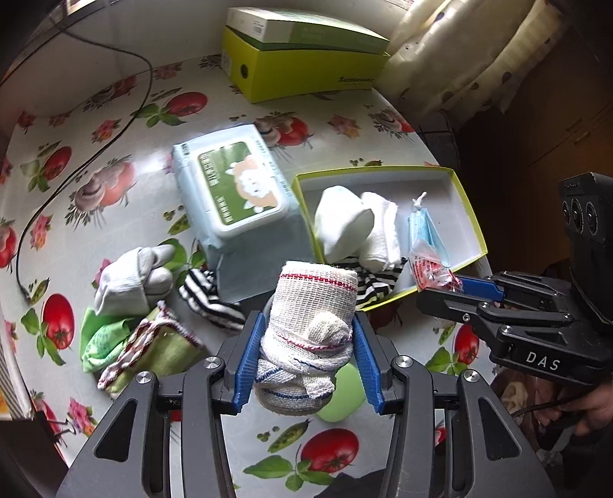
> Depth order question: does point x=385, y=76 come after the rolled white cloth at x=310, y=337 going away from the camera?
Yes
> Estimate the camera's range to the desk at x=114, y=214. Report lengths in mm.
Maybe 207 millimeters.
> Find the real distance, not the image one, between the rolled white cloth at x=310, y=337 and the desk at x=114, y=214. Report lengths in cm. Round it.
~27 centimeters
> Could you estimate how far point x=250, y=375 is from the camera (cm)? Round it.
It's roughly 8 centimeters from the lens.
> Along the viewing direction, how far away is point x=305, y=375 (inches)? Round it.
Its depth is about 4 inches.
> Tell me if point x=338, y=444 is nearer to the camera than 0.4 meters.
Yes
